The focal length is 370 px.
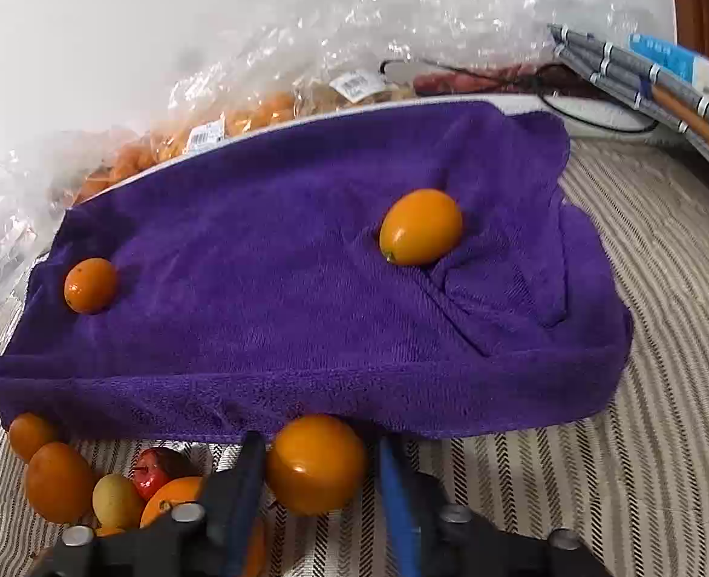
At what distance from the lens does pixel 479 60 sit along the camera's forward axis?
9.74 inches

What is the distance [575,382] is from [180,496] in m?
0.125

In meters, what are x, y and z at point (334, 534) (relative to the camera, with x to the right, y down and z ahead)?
(-0.005, 0.081, 0.104)

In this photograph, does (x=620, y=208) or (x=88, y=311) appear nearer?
(x=620, y=208)

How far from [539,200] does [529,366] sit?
8.9 centimetres

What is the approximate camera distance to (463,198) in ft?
0.640

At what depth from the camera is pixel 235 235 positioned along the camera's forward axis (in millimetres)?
227

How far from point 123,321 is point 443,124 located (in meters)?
0.241

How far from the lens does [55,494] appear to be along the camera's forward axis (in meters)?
0.106

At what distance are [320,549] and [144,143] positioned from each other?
18.42 inches

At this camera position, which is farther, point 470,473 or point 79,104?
point 79,104

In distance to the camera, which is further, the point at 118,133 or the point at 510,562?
the point at 118,133

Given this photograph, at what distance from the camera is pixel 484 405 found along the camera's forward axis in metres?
0.101

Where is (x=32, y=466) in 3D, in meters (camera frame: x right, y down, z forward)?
(-0.151, 0.077, 0.110)

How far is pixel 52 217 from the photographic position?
0.283 metres

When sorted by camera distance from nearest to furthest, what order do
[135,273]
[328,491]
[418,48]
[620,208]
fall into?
[328,491], [620,208], [135,273], [418,48]

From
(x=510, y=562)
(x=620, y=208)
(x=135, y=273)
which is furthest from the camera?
(x=135, y=273)

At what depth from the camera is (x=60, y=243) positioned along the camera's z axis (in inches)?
9.23

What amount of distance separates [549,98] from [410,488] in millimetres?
290

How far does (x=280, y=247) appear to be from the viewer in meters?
0.206

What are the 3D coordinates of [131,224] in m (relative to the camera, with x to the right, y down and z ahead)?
(-0.192, -0.063, 0.282)

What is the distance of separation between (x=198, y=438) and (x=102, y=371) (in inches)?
3.74

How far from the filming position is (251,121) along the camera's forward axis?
1.024ft
